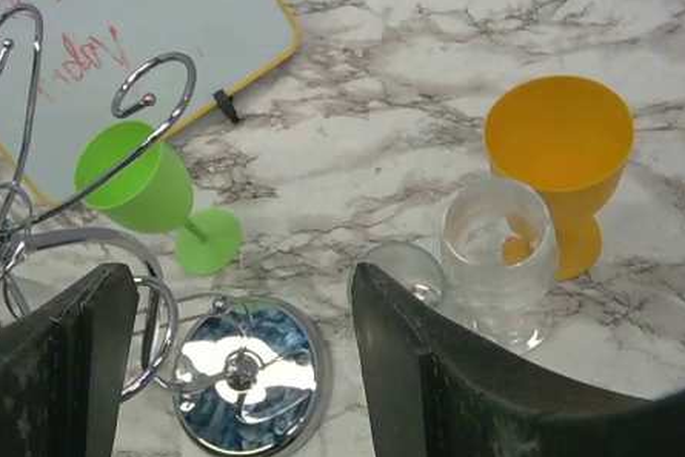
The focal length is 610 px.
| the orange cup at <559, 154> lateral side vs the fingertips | Right. |
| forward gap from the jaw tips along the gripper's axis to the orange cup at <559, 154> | 198 millimetres. |
